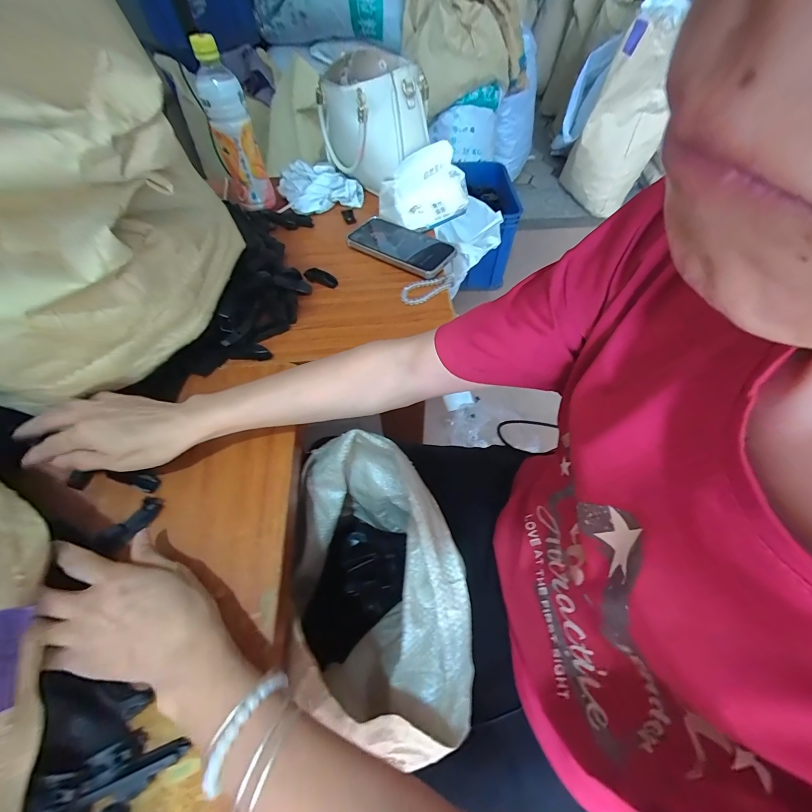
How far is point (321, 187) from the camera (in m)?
0.635
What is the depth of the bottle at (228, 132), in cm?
54.7
